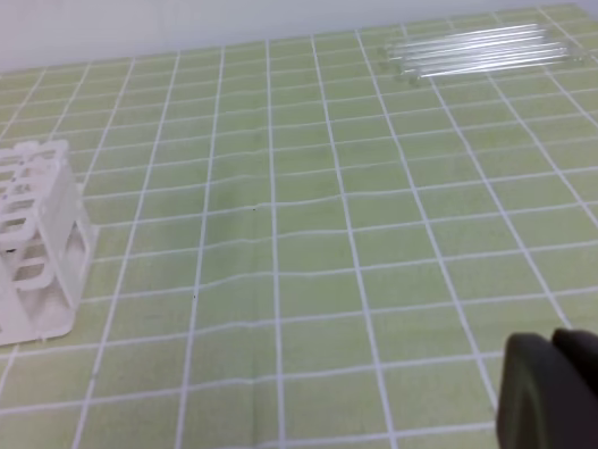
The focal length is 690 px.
Farther one, the holder seen at [3, 243] or the surface at [570, 221]? Answer: the surface at [570, 221]
How far is the surface at [373, 81] from me, looking through this camera? Answer: 62.2 centimetres
Compute the depth of the surface at [100, 49] in camera coordinates. Answer: 73.2 centimetres
Compute the depth of the surface at [335, 348] in camera coordinates. Answer: 34.6 centimetres
does the surface at [19, 19] sit closer to the lens than the surface at [429, 199] does
(yes/no) Answer: no
